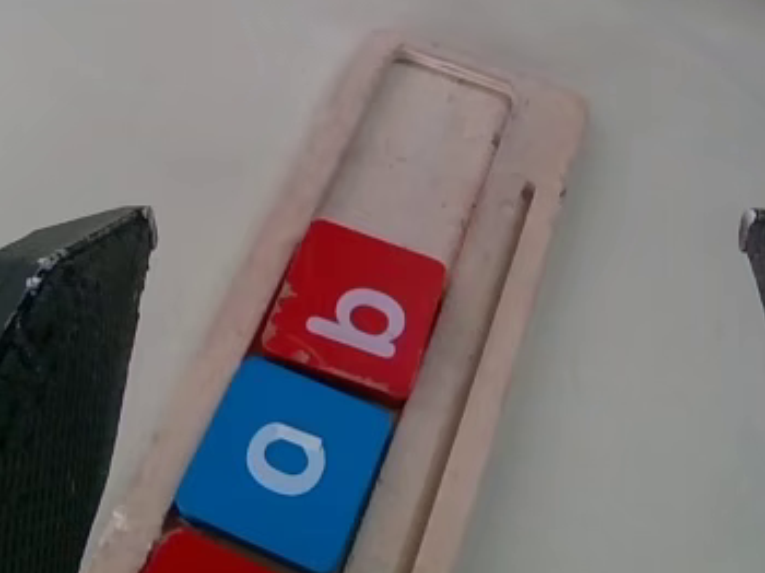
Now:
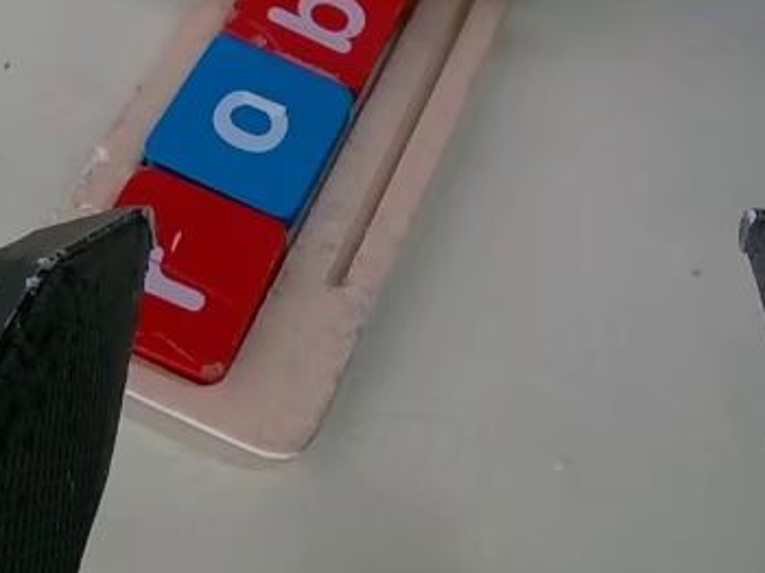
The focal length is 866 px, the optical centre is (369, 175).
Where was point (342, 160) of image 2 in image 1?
[375, 502]
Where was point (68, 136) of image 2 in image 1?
hidden
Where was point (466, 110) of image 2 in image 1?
[499, 426]
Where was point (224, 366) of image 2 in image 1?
out of view
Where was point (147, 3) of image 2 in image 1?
[160, 325]
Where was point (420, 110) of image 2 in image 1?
[453, 433]
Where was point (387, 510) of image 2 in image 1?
out of view
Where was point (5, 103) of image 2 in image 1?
hidden
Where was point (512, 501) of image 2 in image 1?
out of view
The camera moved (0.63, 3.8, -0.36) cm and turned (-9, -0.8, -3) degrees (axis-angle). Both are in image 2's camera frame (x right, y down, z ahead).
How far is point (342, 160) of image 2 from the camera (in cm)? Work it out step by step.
In image 1: (375, 502)
Lens distortion: small
With the camera's turn undone = (375, 502) rotated by (9, 0.8, 3) degrees = (374, 354)
Parallax in y = 354 − 160 = 194 px
Pixels from centre = 354 − 175 = 179 px
Depth = (focal length × move down − pixels from centre × move ahead) ÷ parallax = (866 × 3.8 − 179 × (-0.36)) ÷ 194 = (3290.8 − (-64.44)) ÷ 194 = 3355.24 ÷ 194 = 17.3 cm
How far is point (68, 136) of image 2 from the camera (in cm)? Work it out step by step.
In image 1: hidden, so can't triangulate
Estimated depth ≈ 17.2 cm
